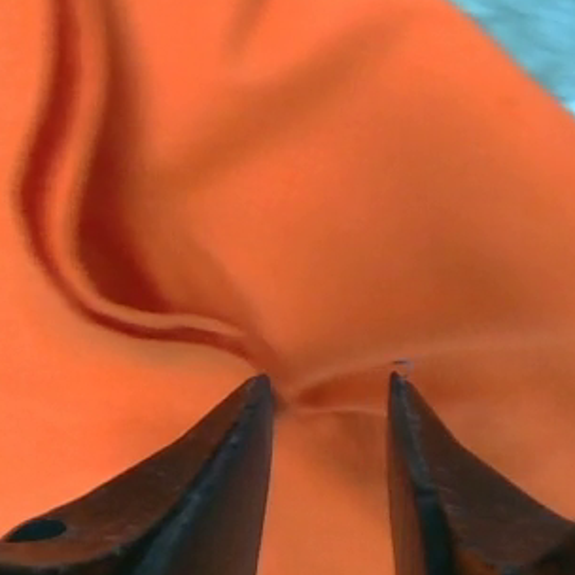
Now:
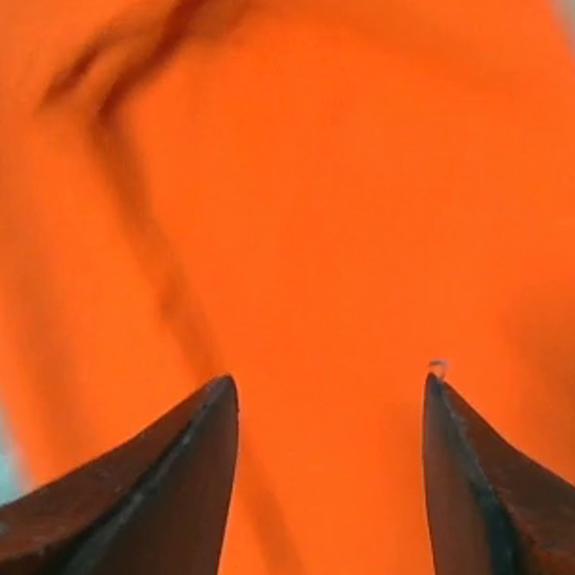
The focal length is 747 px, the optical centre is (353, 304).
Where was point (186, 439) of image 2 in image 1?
on the gripper
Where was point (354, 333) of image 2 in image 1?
out of view
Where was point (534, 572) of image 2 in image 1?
on the gripper
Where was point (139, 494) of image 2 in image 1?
on the gripper
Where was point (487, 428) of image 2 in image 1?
on the gripper
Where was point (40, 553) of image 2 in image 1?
on the gripper
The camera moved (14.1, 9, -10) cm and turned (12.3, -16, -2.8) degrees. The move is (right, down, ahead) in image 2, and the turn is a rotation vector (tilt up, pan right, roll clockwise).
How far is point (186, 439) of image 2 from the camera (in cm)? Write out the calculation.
In image 1: it moves with the camera, so can't triangulate
Depth by eye ≈ 10.9 cm
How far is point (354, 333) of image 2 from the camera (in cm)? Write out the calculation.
In image 1: out of view, so can't triangulate
Depth by eye ≈ 26.1 cm
